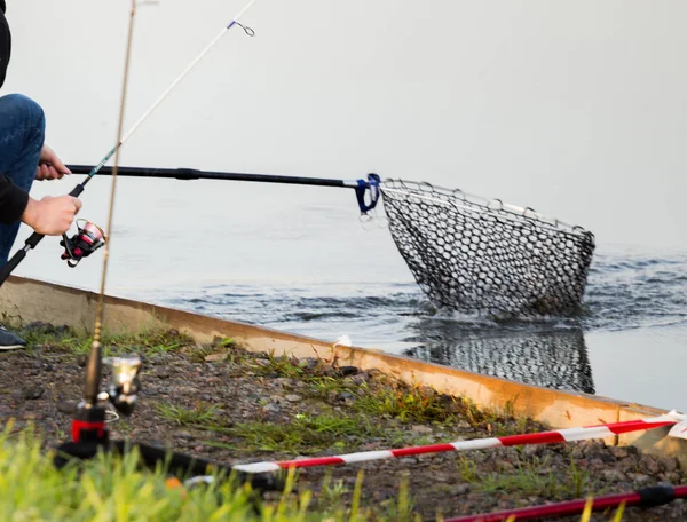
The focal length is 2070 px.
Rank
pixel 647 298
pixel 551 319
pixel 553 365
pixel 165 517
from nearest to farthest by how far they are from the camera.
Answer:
pixel 165 517, pixel 553 365, pixel 551 319, pixel 647 298

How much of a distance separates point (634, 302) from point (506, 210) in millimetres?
3662

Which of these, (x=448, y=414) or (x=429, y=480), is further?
(x=448, y=414)

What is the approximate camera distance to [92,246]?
7465 mm

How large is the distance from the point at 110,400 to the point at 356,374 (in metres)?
3.18

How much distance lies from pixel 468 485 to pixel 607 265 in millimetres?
13062

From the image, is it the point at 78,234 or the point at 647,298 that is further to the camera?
the point at 647,298

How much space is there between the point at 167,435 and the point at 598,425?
1.19 m

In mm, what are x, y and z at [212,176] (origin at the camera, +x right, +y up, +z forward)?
(-595, 382, 9367)

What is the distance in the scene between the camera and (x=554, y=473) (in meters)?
5.18

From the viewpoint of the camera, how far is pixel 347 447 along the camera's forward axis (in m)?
5.66

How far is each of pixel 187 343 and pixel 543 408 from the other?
2462 millimetres

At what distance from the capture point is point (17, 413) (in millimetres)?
6051

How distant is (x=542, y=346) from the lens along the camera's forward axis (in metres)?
11.2

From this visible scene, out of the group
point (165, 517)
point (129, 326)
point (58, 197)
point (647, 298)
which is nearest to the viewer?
point (165, 517)

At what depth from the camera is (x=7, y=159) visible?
7168 millimetres

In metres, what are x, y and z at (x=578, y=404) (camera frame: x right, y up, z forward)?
(0.67, -0.41, 5.88)

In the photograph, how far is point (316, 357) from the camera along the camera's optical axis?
7453 millimetres

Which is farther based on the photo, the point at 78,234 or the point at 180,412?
the point at 78,234

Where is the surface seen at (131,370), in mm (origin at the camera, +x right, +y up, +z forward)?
(-397, -205, 3863)

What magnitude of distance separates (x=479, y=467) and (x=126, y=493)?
227cm

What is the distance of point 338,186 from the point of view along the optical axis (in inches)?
410

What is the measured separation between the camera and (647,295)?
15.3 meters
